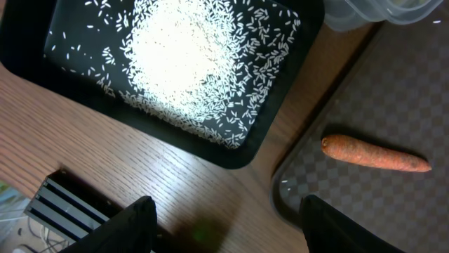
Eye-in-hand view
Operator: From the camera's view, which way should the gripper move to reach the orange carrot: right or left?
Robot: right
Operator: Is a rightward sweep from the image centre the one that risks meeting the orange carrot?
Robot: yes
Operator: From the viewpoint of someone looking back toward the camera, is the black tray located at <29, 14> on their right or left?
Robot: right
